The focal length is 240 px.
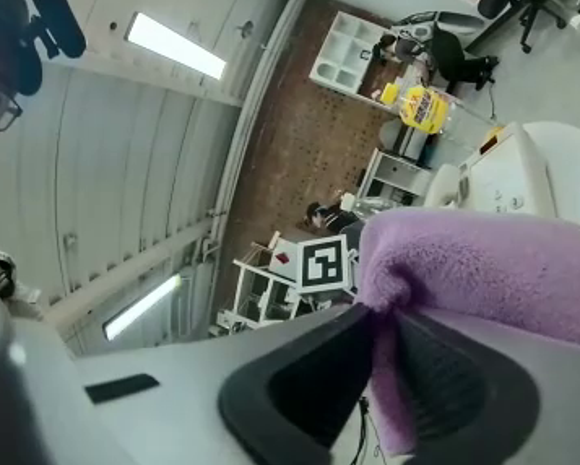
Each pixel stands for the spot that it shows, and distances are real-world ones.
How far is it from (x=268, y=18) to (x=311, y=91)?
1324mm

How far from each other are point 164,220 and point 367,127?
3.00 meters

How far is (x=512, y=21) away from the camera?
1086 millimetres

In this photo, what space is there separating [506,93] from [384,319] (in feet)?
7.13

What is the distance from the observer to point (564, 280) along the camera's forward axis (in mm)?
48

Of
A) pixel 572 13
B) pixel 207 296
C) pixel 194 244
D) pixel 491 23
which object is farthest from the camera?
pixel 207 296

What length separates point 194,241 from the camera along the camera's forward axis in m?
4.06

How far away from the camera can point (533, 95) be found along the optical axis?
836 mm

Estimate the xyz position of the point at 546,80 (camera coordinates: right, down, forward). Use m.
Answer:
(1.434, -0.868, 0.714)

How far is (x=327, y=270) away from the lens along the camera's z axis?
283 mm

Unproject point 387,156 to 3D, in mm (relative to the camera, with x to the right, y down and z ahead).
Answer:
(1146, -911, 2705)

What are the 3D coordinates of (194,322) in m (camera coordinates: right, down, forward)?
(-1.754, 1.606, 4.599)

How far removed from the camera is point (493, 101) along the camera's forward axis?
135.0 centimetres

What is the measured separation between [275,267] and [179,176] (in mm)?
1703

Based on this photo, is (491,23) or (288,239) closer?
(491,23)

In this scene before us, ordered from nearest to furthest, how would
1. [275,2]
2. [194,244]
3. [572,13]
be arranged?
[572,13] → [275,2] → [194,244]

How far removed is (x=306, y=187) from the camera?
3704 mm

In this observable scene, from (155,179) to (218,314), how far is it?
7.767 ft

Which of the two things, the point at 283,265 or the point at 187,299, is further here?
the point at 187,299

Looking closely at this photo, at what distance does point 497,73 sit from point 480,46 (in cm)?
108.4

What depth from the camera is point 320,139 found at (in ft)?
11.11

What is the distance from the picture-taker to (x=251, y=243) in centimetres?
429.0

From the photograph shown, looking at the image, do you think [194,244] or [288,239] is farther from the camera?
[194,244]
